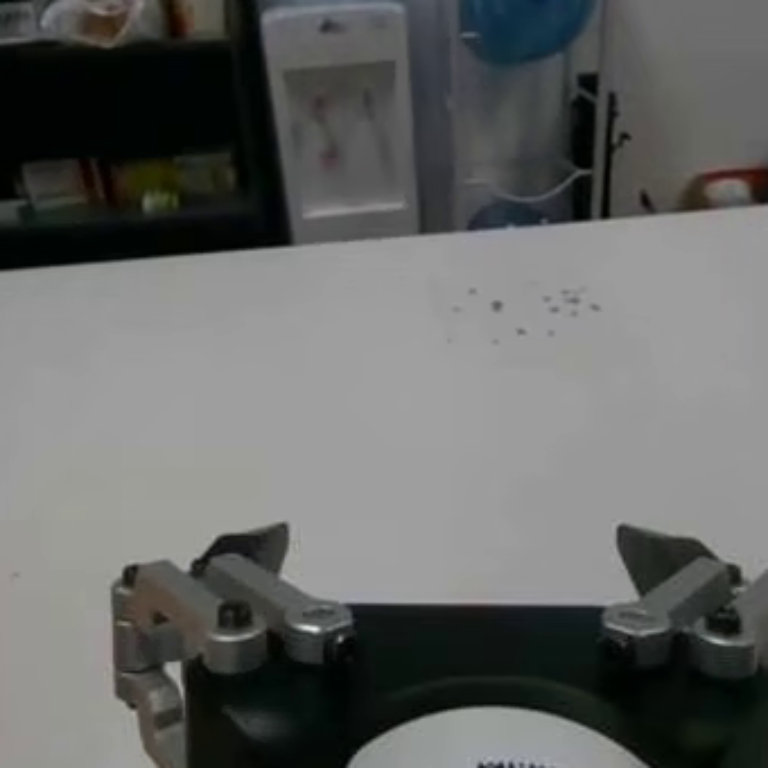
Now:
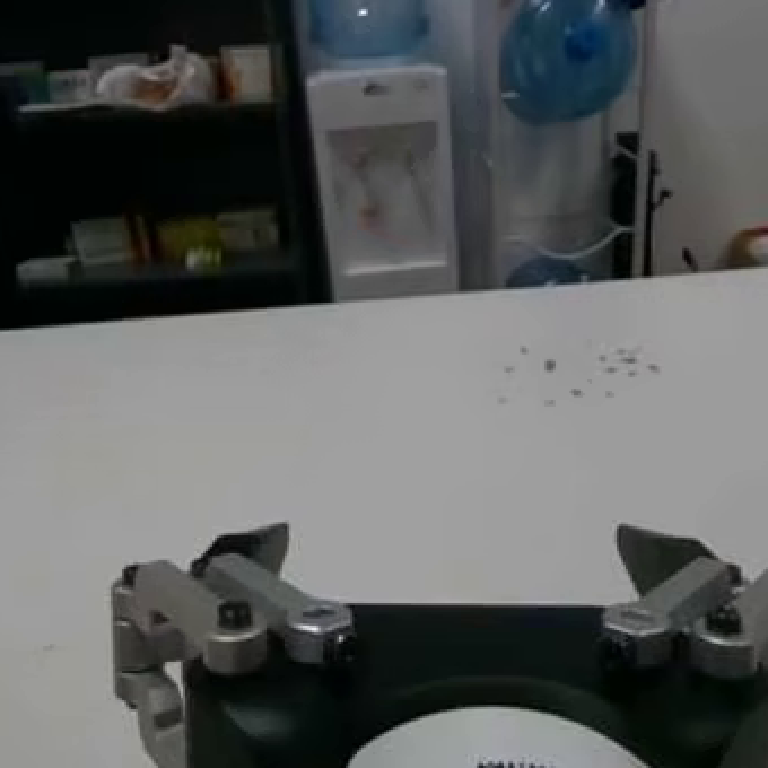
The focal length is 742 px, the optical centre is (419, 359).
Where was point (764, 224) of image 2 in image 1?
[721, 168]
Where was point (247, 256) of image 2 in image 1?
[204, 199]
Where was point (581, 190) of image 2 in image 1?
[542, 133]
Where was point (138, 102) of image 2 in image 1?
[86, 38]
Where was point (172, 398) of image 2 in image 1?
[132, 342]
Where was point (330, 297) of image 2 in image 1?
[290, 239]
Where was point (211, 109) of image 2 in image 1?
[162, 46]
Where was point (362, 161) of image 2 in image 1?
[320, 102]
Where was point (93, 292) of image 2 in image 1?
[46, 236]
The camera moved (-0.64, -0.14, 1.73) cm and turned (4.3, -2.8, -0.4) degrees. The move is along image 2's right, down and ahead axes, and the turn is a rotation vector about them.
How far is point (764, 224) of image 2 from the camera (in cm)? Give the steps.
In image 1: (721, 168)
Lens distortion: small
Corrected for the turn = (721, 168) rotated by (-4.3, 2.8, 0.4) degrees = (760, 225)
Shift in x = 760 − 764 = -4 px, too small to triangulate
Estimated depth ≈ 210.5 cm
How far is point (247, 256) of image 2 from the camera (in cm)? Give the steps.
In image 1: (204, 199)
Lens distortion: small
Corrected for the turn = (204, 199) rotated by (-4.3, 2.8, 0.4) degrees = (246, 257)
Shift in x = 246 − 247 = -1 px, too small to triangulate
Estimated depth ≈ 184.9 cm
